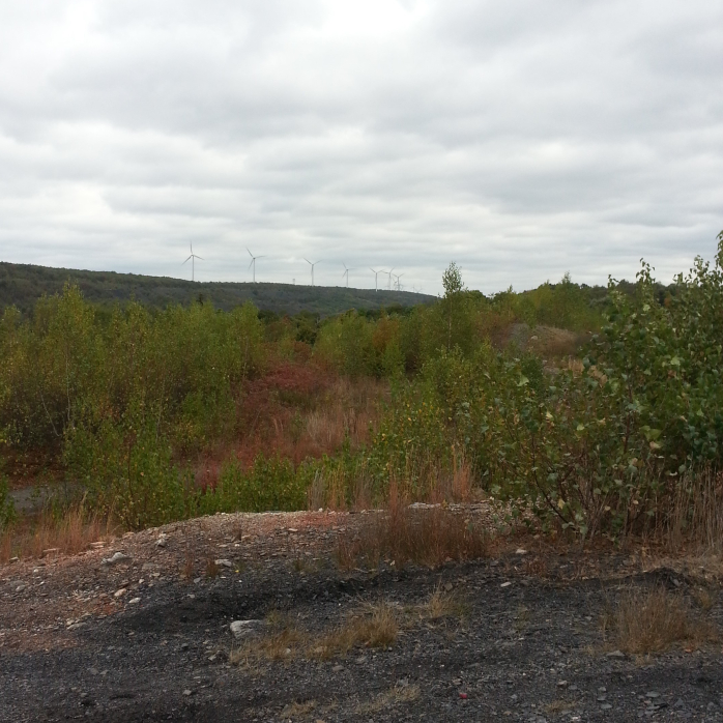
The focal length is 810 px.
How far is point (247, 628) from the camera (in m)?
4.86
